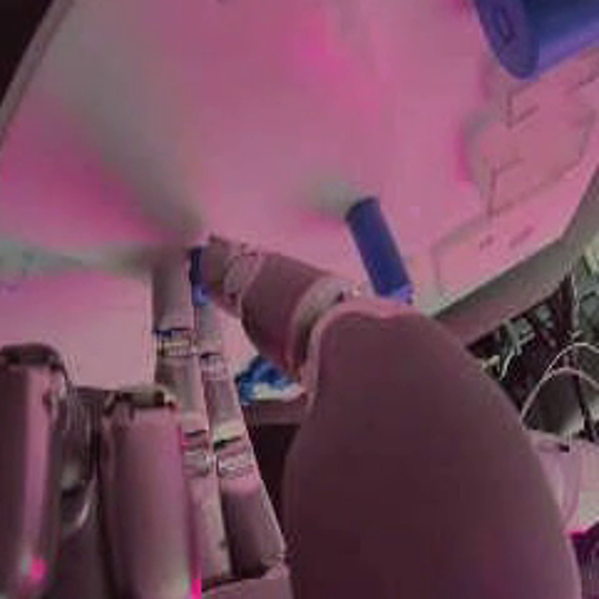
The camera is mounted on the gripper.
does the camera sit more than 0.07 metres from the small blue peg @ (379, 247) yep
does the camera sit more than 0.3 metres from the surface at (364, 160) nope
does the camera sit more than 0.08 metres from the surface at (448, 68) yep
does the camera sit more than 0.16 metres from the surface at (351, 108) nope
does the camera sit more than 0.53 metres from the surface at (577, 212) nope
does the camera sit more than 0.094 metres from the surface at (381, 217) yep
